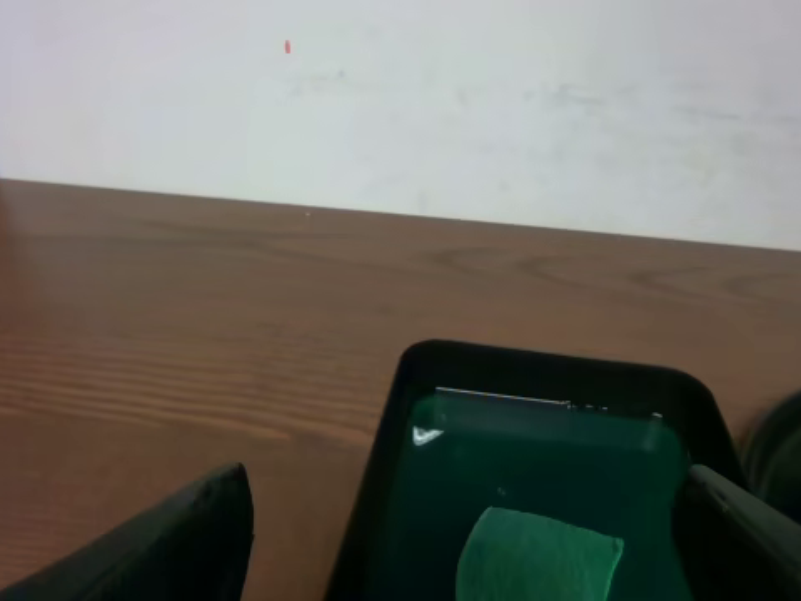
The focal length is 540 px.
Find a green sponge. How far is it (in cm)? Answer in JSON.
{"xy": [533, 558], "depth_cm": 23.3}
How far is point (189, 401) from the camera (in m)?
0.340
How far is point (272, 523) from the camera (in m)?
0.271
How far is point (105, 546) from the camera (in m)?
0.064
